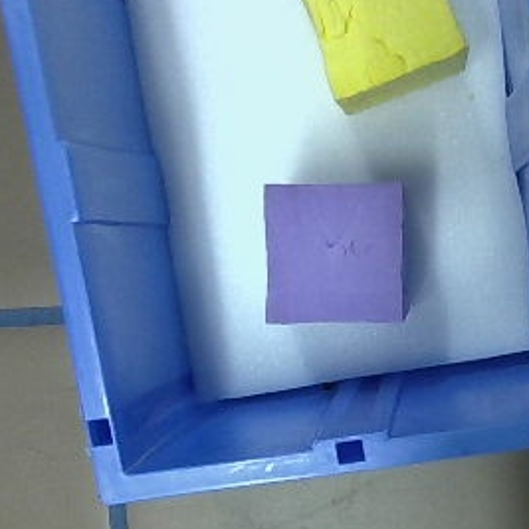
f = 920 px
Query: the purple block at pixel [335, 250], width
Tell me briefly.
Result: Probably around 5.8 cm.
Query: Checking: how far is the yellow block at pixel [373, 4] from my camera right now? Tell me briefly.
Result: Close to 37.8 cm.
